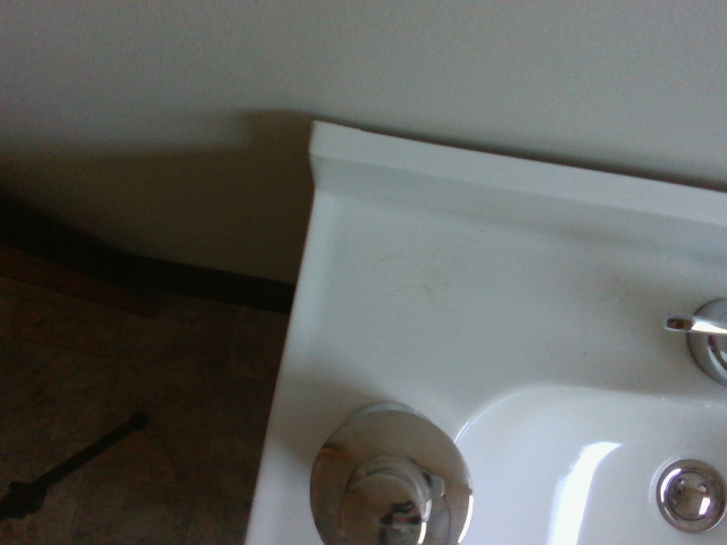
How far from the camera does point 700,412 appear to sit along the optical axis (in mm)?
401

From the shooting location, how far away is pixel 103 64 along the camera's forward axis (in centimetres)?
37.1

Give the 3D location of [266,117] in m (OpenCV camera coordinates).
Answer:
(-0.057, -0.087, 0.402)

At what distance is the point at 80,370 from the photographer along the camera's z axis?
49.56 inches

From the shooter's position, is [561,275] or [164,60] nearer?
[164,60]

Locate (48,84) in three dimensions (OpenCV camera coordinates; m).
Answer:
(-0.190, -0.109, 0.418)

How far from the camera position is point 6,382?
1262 mm

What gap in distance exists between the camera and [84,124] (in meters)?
0.481

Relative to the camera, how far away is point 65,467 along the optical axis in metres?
0.982

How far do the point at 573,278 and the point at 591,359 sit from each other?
49 mm

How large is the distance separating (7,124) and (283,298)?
723 millimetres

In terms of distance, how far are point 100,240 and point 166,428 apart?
0.374m

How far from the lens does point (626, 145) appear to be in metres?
0.353

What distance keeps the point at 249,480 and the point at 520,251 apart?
930 mm

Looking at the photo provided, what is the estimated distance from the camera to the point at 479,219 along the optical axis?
1.370 ft

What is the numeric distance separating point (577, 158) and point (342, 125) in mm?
131

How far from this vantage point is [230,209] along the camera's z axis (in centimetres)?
67.1

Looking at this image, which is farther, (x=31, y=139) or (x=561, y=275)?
(x=31, y=139)

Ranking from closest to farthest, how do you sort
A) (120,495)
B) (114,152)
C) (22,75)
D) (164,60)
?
(164,60) → (22,75) → (114,152) → (120,495)

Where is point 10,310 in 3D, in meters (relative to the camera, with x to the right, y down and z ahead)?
(-0.653, 0.082, 1.283)

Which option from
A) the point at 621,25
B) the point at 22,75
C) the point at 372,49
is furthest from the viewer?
the point at 22,75

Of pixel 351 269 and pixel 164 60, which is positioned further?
pixel 351 269
